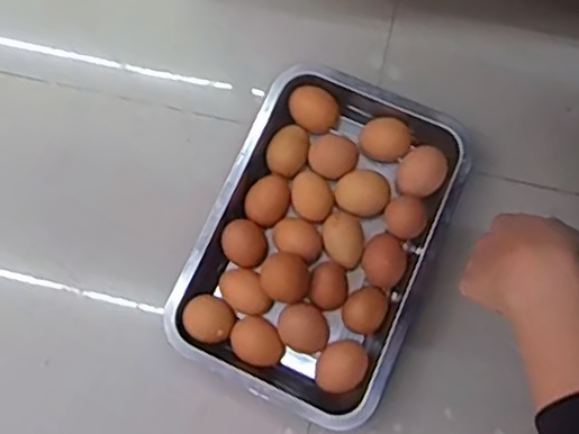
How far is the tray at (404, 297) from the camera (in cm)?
67.8
